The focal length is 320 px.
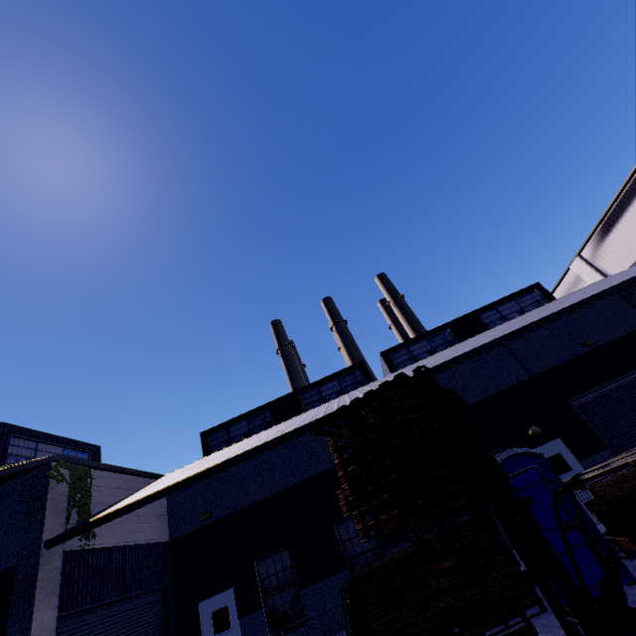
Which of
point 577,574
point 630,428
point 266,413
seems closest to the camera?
point 577,574

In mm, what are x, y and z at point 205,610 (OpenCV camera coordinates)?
(-4384, 11374, 12359)

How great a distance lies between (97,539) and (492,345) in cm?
1416

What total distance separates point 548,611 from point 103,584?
1253 centimetres

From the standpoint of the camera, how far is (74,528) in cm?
889

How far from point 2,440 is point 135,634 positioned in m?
8.47

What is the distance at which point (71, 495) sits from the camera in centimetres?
1035

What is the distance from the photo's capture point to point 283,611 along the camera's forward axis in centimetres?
1190

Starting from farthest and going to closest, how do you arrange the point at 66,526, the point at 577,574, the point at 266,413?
the point at 266,413 > the point at 66,526 > the point at 577,574

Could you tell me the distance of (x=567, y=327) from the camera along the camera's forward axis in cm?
1503

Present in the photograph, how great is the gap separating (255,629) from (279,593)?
4.25ft

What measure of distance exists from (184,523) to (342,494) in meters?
11.9

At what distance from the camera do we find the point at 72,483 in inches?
418

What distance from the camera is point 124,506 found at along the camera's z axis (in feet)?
29.2

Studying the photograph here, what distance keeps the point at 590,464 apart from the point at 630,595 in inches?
295

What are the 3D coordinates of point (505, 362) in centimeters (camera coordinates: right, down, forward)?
(872, 206, 1480)

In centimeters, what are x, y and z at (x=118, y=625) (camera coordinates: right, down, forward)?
(-647, 998, 1032)

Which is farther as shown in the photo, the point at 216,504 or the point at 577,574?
the point at 216,504

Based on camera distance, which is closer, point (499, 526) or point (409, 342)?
point (499, 526)

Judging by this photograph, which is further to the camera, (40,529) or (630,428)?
(630,428)

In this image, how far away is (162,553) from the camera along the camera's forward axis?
13.2m

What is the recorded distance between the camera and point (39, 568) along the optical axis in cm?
850

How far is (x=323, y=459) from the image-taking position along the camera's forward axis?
14250 mm
